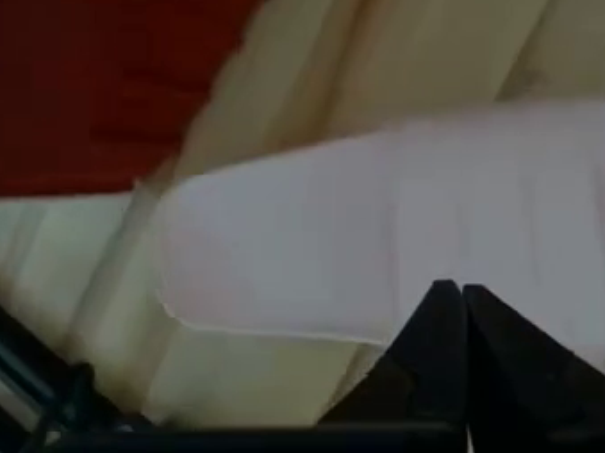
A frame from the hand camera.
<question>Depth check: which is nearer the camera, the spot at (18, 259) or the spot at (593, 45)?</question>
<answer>The spot at (593, 45) is nearer.</answer>
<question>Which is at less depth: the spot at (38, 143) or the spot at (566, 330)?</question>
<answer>That's the spot at (566, 330).</answer>
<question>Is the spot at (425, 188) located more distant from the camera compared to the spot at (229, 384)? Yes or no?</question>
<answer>no</answer>
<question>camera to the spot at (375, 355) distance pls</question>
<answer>The camera is 25.5 cm from the spot at (375, 355).</answer>
